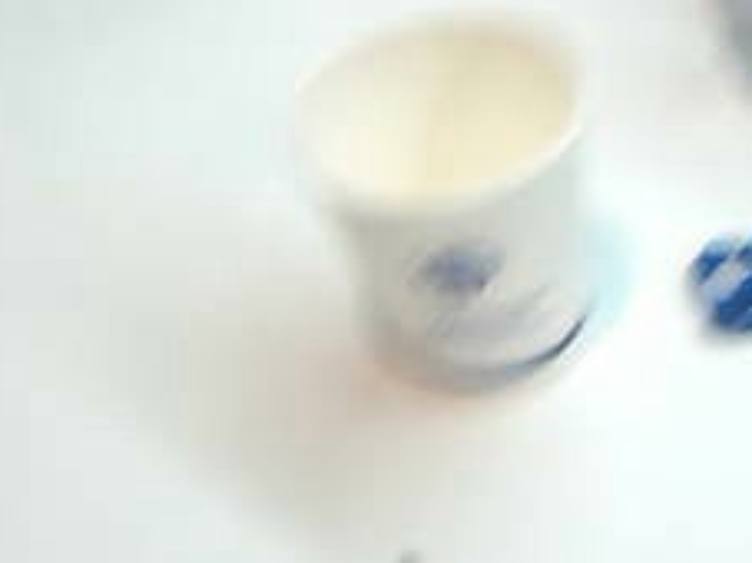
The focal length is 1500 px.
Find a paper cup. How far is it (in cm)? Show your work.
Pixel: (438, 130)
Endpoints: (435, 22), (455, 382)
Apparent size = sqrt((455 - 435)**2 + (382 - 22)**2) = 361 px
Actual size ~ 9.2 cm
Distance = focal length * actual size / apparent size = 1500 * 9.2 / 361 = 38.2 cm
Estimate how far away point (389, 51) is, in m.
0.387
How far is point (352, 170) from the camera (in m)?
0.387
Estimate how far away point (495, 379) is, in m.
0.384
